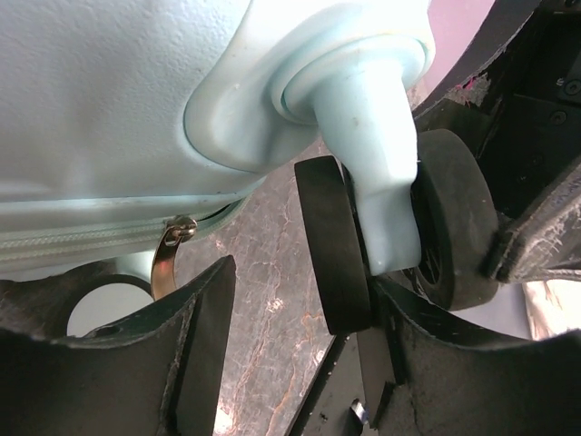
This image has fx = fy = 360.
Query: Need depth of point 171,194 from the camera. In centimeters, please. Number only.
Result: 12.3
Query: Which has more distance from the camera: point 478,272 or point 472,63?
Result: point 472,63
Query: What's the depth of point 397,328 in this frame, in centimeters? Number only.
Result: 8.2
